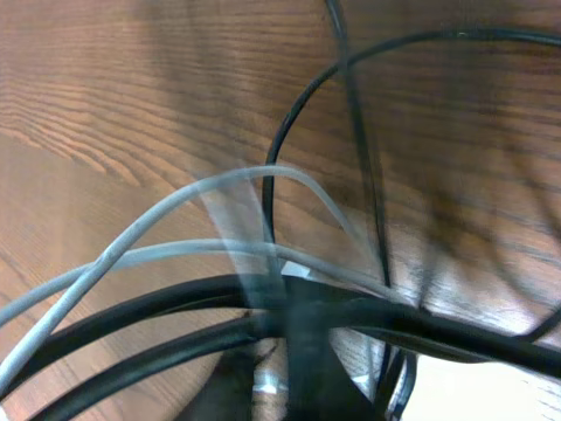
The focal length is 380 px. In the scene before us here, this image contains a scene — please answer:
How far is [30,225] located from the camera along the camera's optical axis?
49.3cm

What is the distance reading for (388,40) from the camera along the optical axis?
0.194 m

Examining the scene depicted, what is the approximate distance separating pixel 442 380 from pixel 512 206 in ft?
0.294

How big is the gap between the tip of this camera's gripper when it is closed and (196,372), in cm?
23.4

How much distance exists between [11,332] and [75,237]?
27.2 cm

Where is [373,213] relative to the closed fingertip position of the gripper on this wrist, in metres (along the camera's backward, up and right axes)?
(-0.109, 0.033, 0.052)

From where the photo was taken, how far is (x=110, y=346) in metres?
0.383

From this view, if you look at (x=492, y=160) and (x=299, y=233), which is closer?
(x=492, y=160)

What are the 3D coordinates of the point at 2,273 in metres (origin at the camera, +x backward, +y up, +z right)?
(-0.568, -0.097, -0.429)

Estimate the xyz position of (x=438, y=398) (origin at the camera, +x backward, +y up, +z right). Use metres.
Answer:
(-0.187, -0.092, 0.078)

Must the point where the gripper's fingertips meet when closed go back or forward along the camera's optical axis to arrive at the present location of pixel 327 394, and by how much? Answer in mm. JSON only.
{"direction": "back", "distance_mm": 37}

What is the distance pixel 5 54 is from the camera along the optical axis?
0.527 m

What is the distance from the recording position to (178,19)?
11.53 inches

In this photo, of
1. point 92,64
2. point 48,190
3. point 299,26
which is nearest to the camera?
point 299,26

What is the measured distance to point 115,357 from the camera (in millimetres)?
377

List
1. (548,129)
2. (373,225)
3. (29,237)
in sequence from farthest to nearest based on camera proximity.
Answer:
(29,237) → (373,225) → (548,129)

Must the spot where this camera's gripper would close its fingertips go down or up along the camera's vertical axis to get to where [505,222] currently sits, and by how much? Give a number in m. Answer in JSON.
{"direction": "up", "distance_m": 0.029}

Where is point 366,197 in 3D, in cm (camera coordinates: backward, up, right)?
(-20.5, 0.7, 4.6)

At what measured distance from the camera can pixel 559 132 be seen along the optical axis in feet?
0.505

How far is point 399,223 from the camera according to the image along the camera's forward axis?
0.642 ft

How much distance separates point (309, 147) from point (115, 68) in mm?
234

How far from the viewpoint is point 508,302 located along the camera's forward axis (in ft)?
0.550

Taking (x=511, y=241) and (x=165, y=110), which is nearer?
(x=511, y=241)

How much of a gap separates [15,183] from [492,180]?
1.927ft

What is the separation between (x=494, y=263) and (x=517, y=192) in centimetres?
3.3

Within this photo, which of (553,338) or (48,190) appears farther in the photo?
(48,190)

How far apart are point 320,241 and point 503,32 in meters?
0.133
